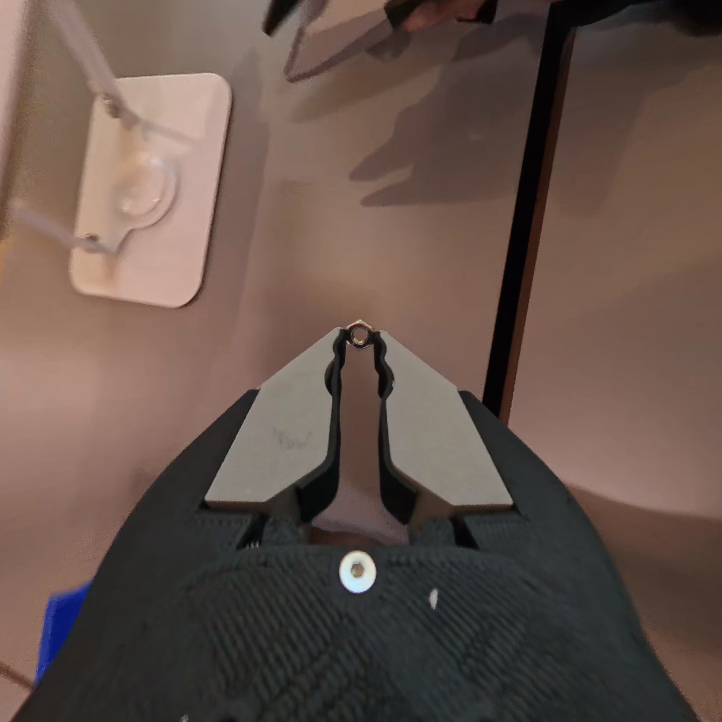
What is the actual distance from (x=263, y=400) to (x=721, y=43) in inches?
14.45

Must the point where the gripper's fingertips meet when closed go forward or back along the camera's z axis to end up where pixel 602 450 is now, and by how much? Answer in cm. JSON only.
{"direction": "forward", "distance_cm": 6.1}

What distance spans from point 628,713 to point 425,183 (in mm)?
282

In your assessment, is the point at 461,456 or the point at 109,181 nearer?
the point at 461,456

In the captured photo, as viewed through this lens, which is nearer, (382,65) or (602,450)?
(602,450)

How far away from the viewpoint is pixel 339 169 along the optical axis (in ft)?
0.86

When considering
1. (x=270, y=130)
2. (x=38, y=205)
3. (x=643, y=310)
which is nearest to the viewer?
(x=643, y=310)

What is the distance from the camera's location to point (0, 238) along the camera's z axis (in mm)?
168

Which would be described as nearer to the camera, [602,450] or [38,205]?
[602,450]

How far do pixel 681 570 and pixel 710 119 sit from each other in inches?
11.86

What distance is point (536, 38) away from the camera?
0.751ft

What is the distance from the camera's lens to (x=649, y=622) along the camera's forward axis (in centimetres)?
20.5

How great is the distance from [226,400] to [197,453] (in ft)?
0.75

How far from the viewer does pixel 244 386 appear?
28.1 centimetres

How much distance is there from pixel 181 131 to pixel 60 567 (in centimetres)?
47.4

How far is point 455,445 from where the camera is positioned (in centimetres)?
7.7

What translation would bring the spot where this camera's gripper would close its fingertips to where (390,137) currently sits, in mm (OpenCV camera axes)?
(25, -173, 102)

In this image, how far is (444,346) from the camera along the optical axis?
0.24 meters

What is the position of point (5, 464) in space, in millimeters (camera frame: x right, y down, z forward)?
(-411, 120, 350)

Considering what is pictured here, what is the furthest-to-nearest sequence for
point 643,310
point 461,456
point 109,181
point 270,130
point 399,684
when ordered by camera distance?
point 109,181 → point 270,130 → point 643,310 → point 461,456 → point 399,684

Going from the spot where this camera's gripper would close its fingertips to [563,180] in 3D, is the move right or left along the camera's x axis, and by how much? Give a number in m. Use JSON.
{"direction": "right", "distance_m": 0.149}

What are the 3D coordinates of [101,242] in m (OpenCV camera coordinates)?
(-0.269, -0.123, 0.314)

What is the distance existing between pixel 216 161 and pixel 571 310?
1.104ft

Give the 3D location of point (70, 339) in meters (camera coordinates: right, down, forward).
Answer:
(-0.317, -0.024, 0.331)

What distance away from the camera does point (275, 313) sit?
275 millimetres

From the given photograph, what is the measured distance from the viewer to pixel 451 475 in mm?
70

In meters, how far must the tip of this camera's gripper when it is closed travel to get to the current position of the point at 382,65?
0.26
